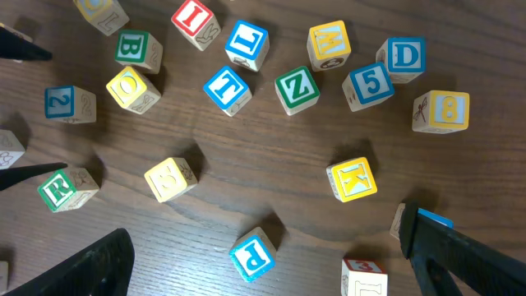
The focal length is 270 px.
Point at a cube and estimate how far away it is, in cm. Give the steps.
Position in the image: (247, 46)
Endpoints: (240, 64), (256, 25)
Apparent span = √((256 - 240)² + (64 - 25)²) = 42 px
Actual span ≈ 3.6 cm
Distance from the camera = focal length · actual span / apparent span = 270 · 3.6 / 42 = 23.1 cm
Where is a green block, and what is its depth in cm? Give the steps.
Position in the image: (132, 44)
Endpoints: (129, 62), (134, 30)
Apparent span = √((134 - 129)² + (62 - 30)²) = 32 px
Actual span ≈ 3.0 cm
Distance from the camera = focal length · actual span / apparent span = 270 · 3.0 / 32 = 25.3 cm
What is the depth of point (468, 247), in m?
0.067
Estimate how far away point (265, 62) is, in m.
0.262
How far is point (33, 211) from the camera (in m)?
0.271
